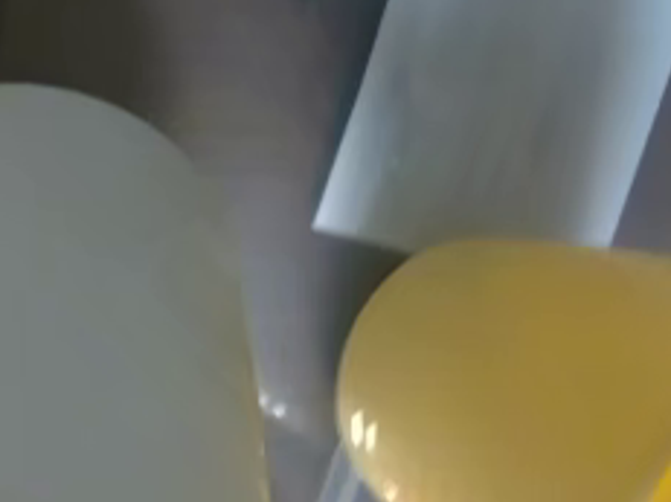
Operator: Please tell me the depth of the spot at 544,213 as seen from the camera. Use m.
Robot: 0.202m
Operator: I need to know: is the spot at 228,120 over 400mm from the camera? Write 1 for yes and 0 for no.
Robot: 0
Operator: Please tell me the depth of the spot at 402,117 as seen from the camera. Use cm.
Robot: 18.1cm
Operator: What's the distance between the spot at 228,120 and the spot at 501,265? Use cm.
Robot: 5.3cm
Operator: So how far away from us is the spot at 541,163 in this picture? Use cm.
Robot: 19.9cm
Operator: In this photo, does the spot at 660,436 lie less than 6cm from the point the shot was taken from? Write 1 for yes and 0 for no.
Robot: 0
